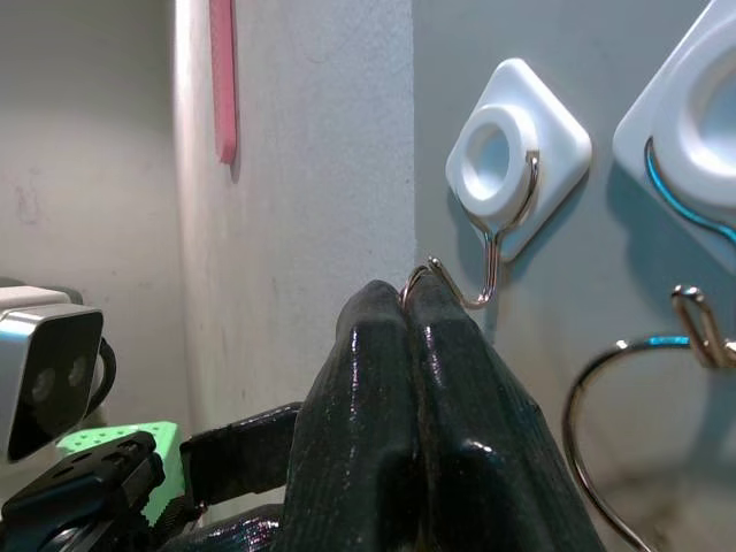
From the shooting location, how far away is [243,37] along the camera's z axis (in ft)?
1.613

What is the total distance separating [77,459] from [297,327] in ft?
0.712

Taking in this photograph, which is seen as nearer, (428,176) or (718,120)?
(718,120)

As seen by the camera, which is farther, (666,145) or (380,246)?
(380,246)

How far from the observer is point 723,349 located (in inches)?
3.16

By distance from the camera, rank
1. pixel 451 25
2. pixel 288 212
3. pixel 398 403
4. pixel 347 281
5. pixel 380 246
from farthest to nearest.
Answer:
pixel 288 212 > pixel 347 281 > pixel 380 246 > pixel 451 25 > pixel 398 403

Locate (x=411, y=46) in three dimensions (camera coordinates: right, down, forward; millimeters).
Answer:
(18, -91, 185)

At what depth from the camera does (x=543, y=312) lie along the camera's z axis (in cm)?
12.5

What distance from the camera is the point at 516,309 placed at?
0.134 metres

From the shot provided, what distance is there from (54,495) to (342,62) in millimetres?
230

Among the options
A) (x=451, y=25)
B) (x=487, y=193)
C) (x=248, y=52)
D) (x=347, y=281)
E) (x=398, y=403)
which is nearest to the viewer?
(x=398, y=403)

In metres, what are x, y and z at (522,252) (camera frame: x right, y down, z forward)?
(0.044, -0.006, 0.131)

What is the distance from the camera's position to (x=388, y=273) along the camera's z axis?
0.705 ft

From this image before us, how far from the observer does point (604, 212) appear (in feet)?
0.344

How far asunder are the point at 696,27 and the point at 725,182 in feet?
0.096

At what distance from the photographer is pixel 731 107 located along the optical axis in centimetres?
7.4

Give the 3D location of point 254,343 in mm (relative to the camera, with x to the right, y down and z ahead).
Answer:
(-131, 82, 540)

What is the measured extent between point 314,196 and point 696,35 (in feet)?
0.821

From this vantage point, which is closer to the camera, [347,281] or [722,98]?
[722,98]

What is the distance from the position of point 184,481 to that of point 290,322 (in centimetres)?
21.2

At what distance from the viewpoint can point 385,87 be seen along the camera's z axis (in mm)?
206

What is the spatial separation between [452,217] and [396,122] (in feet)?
0.197

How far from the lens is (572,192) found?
11.4 centimetres
